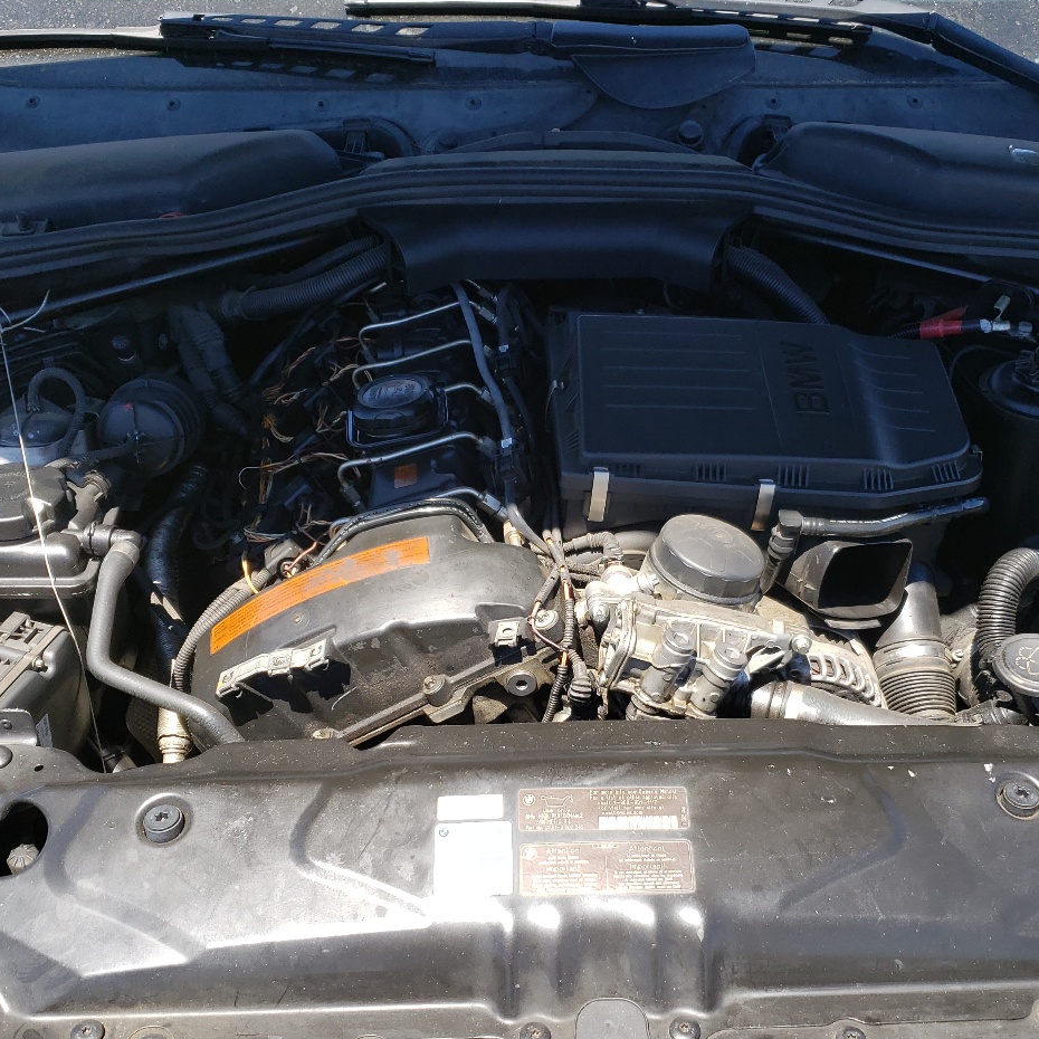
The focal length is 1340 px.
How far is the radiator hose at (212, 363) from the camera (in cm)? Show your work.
Opposite edges: (190, 306), (236, 434)
Real span ≈ 14.3 cm
Span in pixels = √((236 - 190)² + (434 - 306)²) = 136 px
Distance from the camera = focal length · real span / span in pixels = 1340 · 14.3 / 136 = 140.9 cm
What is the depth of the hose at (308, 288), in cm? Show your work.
Opposite edges: (217, 317), (390, 260)
Real span ≈ 17.7 cm
Span in pixels = √((390 - 217)² + (317 - 260)²) = 182 px
Distance from the camera = focal length · real span / span in pixels = 1340 · 17.7 / 182 = 130.3 cm
